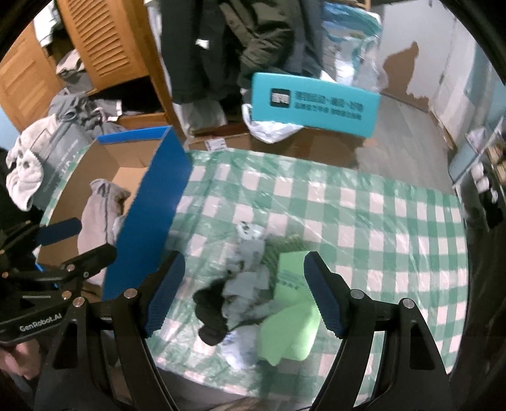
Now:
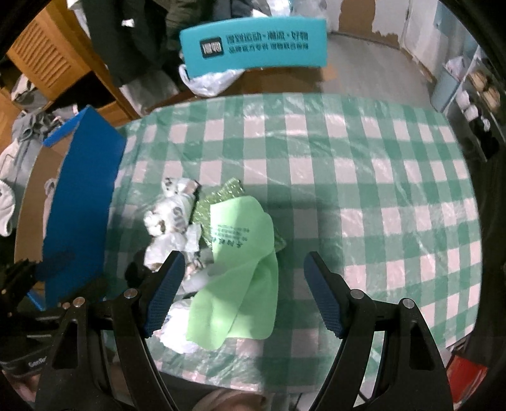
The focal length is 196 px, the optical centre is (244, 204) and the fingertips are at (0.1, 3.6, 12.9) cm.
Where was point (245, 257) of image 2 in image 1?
[300, 298]
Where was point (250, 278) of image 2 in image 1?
[303, 315]
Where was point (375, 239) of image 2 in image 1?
[388, 294]
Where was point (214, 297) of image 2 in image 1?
[275, 326]
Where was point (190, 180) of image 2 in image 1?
[263, 228]
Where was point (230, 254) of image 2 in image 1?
[290, 294]
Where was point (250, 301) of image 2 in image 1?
[300, 333]
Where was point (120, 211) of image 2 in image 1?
[186, 237]
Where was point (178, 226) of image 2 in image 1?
[254, 266]
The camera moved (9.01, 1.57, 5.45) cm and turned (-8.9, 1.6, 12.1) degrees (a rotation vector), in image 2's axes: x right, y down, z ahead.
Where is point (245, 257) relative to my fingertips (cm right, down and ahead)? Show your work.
In image 1: (300, 298)
Lens distortion: too large to triangulate
Depth by eye: about 20.4 cm
Right of the camera: about 0.1 cm
Down from the camera: about 5.7 cm
Offset = (right, down, depth) - fingertips = (0.1, 5.7, 20.4) - (0.1, 3.6, 12.9) = (0.0, 2.1, 7.5) cm
Between the fingers? no
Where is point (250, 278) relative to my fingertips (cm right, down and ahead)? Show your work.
In image 1: (303, 315)
Lens distortion: too large to triangulate
Depth by eye: about 18.1 cm
Right of the camera: about 0.5 cm
Down from the camera: about 7.2 cm
Offset = (right, down, depth) - fingertips = (0.5, 7.2, 18.1) - (0.1, 3.6, 12.9) = (0.4, 3.6, 5.2) cm
Between the fingers? no
